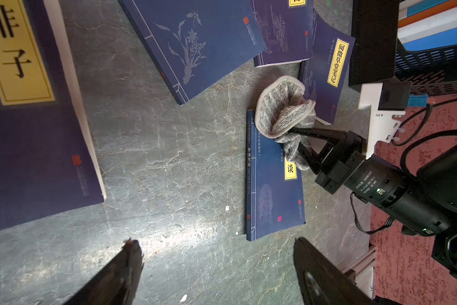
[request] Would the cover located at 34,178 be on the right or left hand side of a person facing the camera head-on?
[reply] right
[request] Which side should I shove the cover located at 34,178 from, left or right, so it slides out of the frame across the more distant side edge?
[reply] left
